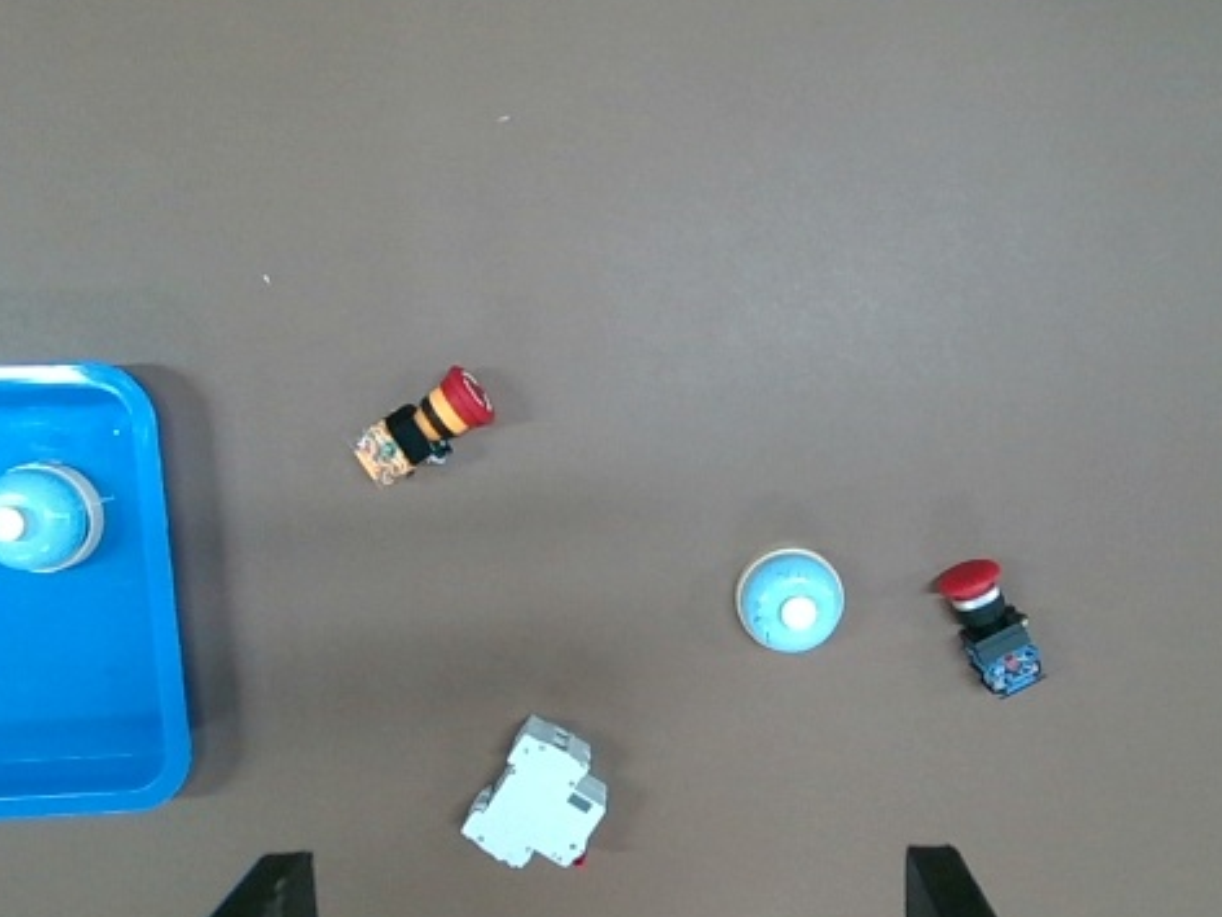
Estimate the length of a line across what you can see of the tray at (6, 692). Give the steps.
Physical size ≈ 25.9 cm
Opposite edges: (1, 369), (18, 814)
Size in pixels = √((18 - 1)² + (814 - 369)²) = 445 px
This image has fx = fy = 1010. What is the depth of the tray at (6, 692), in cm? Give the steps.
Distance = focal length · physical size / size in pixels = 1010 · 25.9 / 445 = 58.8 cm
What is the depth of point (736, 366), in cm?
60.0
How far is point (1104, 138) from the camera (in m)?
0.590
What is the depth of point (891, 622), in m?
0.622
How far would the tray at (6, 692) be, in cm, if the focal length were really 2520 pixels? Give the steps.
Distance = focal length · physical size / size in pixels = 2520 · 25.9 / 445 = 146.7 cm
